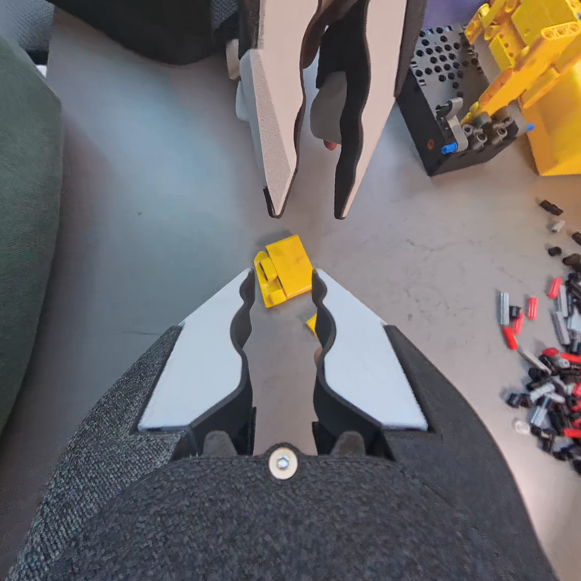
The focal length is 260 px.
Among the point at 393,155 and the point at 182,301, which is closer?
the point at 182,301

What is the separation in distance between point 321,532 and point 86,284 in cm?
18.9

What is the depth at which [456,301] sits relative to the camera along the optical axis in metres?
0.193

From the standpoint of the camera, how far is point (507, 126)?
0.189 metres

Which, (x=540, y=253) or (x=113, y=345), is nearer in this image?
(x=113, y=345)

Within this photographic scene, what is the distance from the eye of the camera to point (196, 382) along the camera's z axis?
2.80 inches

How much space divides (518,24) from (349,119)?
15.2 centimetres

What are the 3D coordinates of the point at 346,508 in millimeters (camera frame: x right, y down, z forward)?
(10, 39, 45)

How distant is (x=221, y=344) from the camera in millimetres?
84

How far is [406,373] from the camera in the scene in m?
0.076

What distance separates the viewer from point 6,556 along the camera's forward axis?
5.21 inches

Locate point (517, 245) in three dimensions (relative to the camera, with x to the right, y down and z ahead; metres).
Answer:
(0.178, -0.035, 0.207)

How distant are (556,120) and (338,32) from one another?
0.572 ft

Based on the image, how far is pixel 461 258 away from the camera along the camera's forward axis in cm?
20.0

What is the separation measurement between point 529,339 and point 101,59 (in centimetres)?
38.1

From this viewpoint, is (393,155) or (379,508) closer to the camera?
(379,508)

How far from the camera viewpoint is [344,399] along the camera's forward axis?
0.223ft

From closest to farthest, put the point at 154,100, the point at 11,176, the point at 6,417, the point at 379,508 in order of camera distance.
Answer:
the point at 379,508
the point at 11,176
the point at 6,417
the point at 154,100

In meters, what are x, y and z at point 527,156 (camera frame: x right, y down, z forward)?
(0.198, -0.112, 0.224)

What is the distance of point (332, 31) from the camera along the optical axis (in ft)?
0.453

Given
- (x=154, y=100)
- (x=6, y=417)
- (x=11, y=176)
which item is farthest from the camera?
(x=154, y=100)

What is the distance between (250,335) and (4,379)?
0.433ft

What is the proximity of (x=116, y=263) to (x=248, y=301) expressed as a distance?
10.4cm
